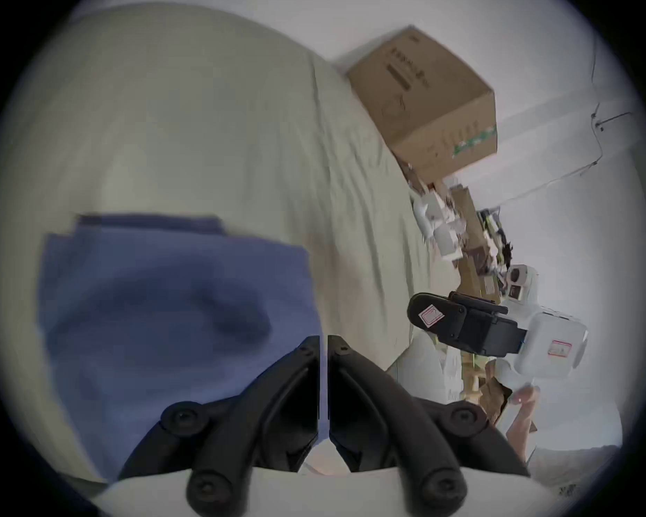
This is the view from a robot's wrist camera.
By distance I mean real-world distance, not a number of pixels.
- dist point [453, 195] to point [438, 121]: 110.2 centimetres
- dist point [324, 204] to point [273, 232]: 10.1 centimetres
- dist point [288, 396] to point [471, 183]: 271.9 centimetres
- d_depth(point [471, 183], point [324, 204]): 157.3 centimetres
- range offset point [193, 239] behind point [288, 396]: 7.3 centimetres
